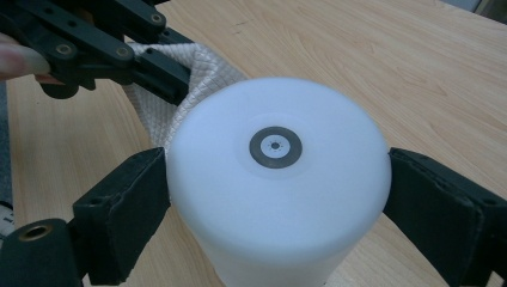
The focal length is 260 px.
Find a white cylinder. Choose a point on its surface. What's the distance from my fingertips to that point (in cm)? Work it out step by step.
Where the fingertips would meet: at (273, 163), depth: about 11.2 cm
White cylinder: at (279, 164), depth: about 8.1 cm
Forward = object depth - fingertip depth = 8.1 - 11.2 = -3.1 cm
Right of the fingertips: about -0.1 cm
Down from the fingertips: about -0.2 cm
Total distance = sqrt(forward^2 + right^2 + down^2) = sqrt((-3.1)^2 + (-0.1)^2 + (-0.2)^2) = 3.1 cm
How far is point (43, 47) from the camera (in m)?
0.107
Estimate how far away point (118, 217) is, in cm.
6.2
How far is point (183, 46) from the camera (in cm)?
12.3
